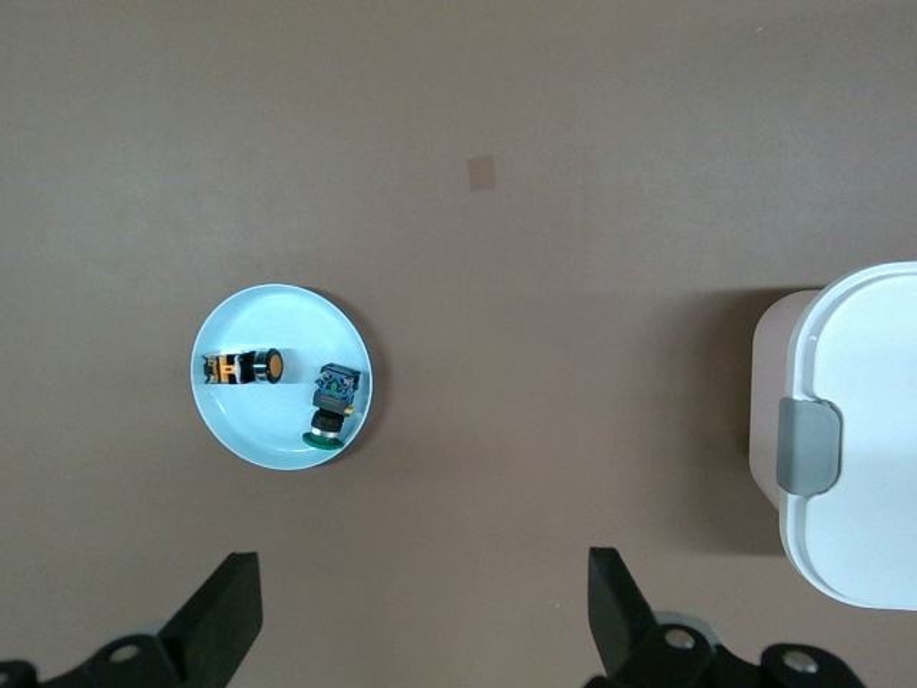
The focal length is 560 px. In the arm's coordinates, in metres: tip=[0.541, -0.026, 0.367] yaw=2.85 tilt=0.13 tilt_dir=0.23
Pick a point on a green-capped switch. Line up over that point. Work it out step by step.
Green-capped switch: at (334, 407)
Spot straight below the gripper: (496, 355)
Gap right in the image ≈ -0.152 m
Gap up in the image ≈ -0.046 m
Image right, in the arm's axes = (cos(yaw), sin(yaw)) = (cos(2.85), sin(2.85)) = (-0.958, 0.287)
Image up, in the arm's axes = (-sin(yaw), cos(yaw)) = (-0.287, -0.958)
Move = gap right × image right + gap up × image up = -0.152 × (-0.958, 0.287) + (-0.046) × (-0.287, -0.958) = (0.159, 0.000) m
Goal = tip + move = (0.541, -0.026) + (0.159, 0.000) = (0.700, -0.026) m
Length of the move = √(0.159² + 0.000²) = 0.159 m
Lined up already (within 0.02 m)? 0.159 ≥ 0.02, so no
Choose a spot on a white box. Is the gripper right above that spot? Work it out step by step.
White box: at (860, 429)
Spot straight below the gripper: (496, 355)
Gap right in the image ≈ 0.248 m
Gap up in the image ≈ -0.025 m
Image right, in the arm's axes = (cos(yaw), sin(yaw)) = (cos(2.85), sin(2.85)) = (-0.958, 0.287)
Image up, in the arm's axes = (-sin(yaw), cos(yaw)) = (-0.287, -0.958)
Move = gap right × image right + gap up × image up = 0.248 × (-0.958, 0.287) + (-0.025) × (-0.287, -0.958) = (-0.230, 0.095) m
Goal = tip + move = (0.541, -0.026) + (-0.230, 0.095) = (0.311, 0.069) m
Length of the move = √((-0.230)² + 0.095²) = 0.249 m
Lined up (within 0.02 m)? 0.249 ≥ 0.02, so no
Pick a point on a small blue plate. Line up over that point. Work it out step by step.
Small blue plate: at (274, 308)
Spot straight below the gripper: (496, 355)
Gap right in the image ≈ -0.218 m
Gap up in the image ≈ 0.046 m
Image right, in the arm's axes = (cos(yaw), sin(yaw)) = (cos(2.85), sin(2.85)) = (-0.958, 0.287)
Image up, in the arm's axes = (-sin(yaw), cos(yaw)) = (-0.287, -0.958)
Move = gap right × image right + gap up × image up = -0.218 × (-0.958, 0.287) + 0.046 × (-0.287, -0.958) = (0.196, -0.107) m
Goal = tip + move = (0.541, -0.026) + (0.196, -0.107) = (0.737, -0.133) m
Length of the move = √(0.196² + (-0.107)²) = 0.223 m
Lined up already (within 0.02 m)? 0.223 ≥ 0.02, so no
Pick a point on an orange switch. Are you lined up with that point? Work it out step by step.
Orange switch: at (244, 369)
Spot straight below the gripper: (496, 355)
Gap right in the image ≈ -0.235 m
Gap up in the image ≈ -0.007 m
Image right, in the arm's axes = (cos(yaw), sin(yaw)) = (cos(2.85), sin(2.85)) = (-0.958, 0.287)
Image up, in the arm's axes = (-sin(yaw), cos(yaw)) = (-0.287, -0.958)
Move = gap right × image right + gap up × image up = -0.235 × (-0.958, 0.287) + (-0.007) × (-0.287, -0.958) = (0.227, -0.061) m
Goal = tip + move = (0.541, -0.026) + (0.227, -0.061) = (0.768, -0.087) m
Length of the move = √(0.227² + (-0.061)²) = 0.235 m
Lined up (within 0.02 m)? 0.235 ≥ 0.02, so no
